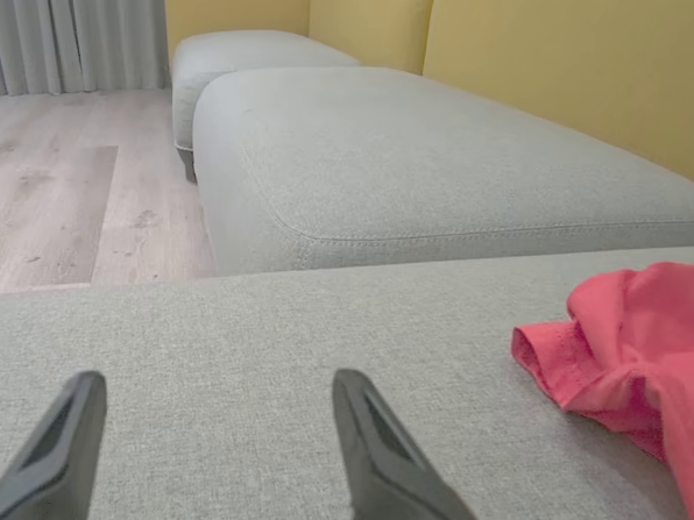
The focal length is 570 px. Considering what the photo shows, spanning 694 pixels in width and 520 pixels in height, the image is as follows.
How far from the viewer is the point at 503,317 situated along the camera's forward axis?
36.5 centimetres

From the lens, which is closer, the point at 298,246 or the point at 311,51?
the point at 298,246

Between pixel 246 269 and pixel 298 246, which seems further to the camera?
pixel 246 269

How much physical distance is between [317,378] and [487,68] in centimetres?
121.3

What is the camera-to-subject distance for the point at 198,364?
297 mm

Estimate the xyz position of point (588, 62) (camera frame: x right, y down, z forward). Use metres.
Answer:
(0.382, -0.315, 1.074)

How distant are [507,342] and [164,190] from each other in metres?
1.559

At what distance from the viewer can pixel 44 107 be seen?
2.858 m

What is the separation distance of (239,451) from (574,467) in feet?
0.459

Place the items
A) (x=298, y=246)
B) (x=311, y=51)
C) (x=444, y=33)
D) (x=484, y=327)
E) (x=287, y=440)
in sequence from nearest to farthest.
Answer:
1. (x=287, y=440)
2. (x=484, y=327)
3. (x=298, y=246)
4. (x=444, y=33)
5. (x=311, y=51)

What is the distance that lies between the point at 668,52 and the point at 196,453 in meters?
0.925

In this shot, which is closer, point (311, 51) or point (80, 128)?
point (311, 51)

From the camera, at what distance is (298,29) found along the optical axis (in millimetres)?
2723

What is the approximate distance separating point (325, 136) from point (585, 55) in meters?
0.505

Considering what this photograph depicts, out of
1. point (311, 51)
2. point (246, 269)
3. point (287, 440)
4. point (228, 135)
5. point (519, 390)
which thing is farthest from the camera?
point (311, 51)

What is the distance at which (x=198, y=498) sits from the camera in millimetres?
210

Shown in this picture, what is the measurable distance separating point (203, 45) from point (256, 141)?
4.854 ft

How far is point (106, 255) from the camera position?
4.215ft

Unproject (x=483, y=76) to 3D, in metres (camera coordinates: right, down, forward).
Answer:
(0.284, -0.391, 1.386)

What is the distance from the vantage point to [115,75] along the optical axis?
3358mm

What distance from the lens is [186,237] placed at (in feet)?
4.602

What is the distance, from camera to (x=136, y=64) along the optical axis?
3.376 meters

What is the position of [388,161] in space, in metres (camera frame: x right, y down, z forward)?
(0.046, -0.116, 0.734)
